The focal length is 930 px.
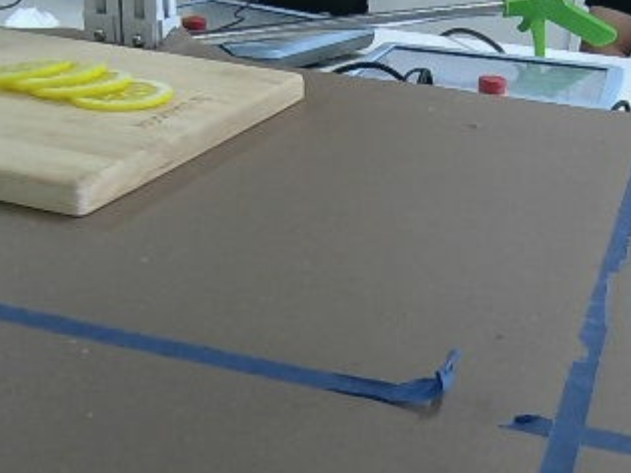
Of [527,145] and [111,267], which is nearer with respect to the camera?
[111,267]

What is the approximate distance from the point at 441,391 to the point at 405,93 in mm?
388

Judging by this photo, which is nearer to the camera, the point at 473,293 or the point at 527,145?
the point at 473,293

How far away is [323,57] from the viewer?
1163 mm

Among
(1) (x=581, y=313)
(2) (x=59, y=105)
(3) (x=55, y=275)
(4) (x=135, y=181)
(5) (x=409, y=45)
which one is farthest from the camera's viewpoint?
(5) (x=409, y=45)

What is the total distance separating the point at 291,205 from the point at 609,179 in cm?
18.4

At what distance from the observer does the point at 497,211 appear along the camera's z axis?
0.463 m

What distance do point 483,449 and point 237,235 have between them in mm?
185

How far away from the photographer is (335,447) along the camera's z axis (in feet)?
0.931

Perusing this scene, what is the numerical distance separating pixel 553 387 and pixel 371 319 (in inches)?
3.08

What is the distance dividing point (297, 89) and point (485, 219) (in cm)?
21.3

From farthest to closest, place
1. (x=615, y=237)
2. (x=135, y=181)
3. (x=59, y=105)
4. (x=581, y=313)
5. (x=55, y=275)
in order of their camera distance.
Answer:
(x=59, y=105)
(x=135, y=181)
(x=615, y=237)
(x=55, y=275)
(x=581, y=313)

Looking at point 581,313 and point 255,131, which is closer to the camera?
point 581,313

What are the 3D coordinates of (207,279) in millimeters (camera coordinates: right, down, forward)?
(-44, 18, 390)

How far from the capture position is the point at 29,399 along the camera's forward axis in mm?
310

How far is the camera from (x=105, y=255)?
0.410m

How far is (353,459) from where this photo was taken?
27.9cm

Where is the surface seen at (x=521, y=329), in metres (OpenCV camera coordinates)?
(0.080, 0.036, 0.352)

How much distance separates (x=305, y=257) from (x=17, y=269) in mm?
116

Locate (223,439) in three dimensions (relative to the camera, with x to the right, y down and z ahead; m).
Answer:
(-0.028, 0.062, 0.289)

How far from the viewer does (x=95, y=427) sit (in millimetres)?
295

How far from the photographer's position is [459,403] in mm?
306

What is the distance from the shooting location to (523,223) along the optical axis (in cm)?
45.0
